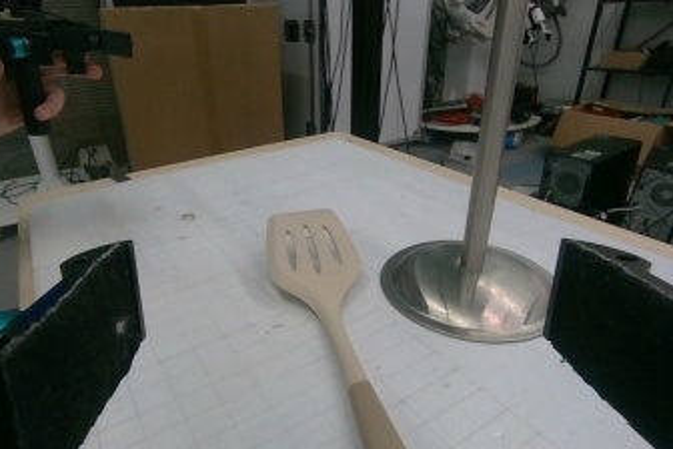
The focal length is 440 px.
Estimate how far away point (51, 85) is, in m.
0.415
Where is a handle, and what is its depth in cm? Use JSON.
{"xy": [377, 425], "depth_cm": 23.3}
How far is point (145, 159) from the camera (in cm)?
196.8
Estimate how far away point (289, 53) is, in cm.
233.7
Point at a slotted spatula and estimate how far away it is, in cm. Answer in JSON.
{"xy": [327, 275], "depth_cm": 35.7}
